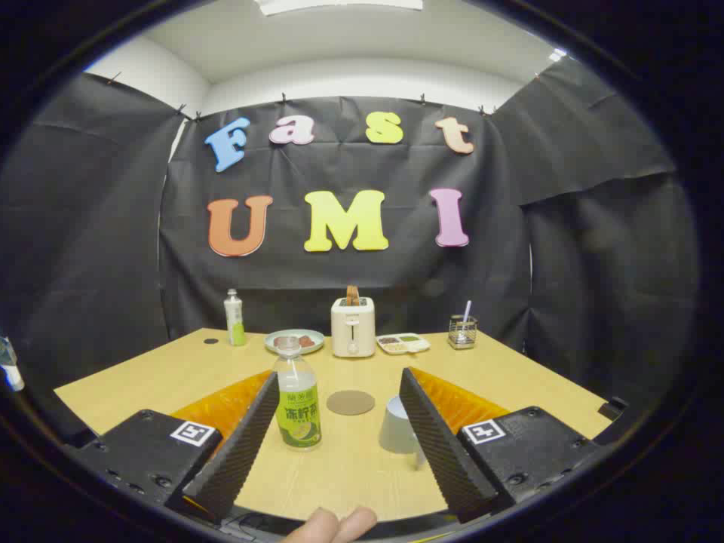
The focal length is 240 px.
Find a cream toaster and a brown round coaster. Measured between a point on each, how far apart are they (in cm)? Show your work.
Cream toaster: pixel (353, 317), depth ≈ 65.0 cm
Brown round coaster: pixel (350, 402), depth ≈ 40.9 cm
Offset in the image plane ≈ 15.0 cm
Depth offset = 65.0 - 40.9 = 24.1 cm
Total distance = √(offset in the image plane² + depth offset²) = √(15.0² + 24.1²) = 28.4 cm
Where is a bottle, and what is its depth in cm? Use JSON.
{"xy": [299, 412], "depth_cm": 25.0}
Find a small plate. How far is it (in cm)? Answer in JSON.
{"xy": [296, 330], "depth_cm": 86.7}
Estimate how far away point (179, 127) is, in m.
0.938
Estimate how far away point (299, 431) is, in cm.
25.3
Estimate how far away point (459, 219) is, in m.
0.940
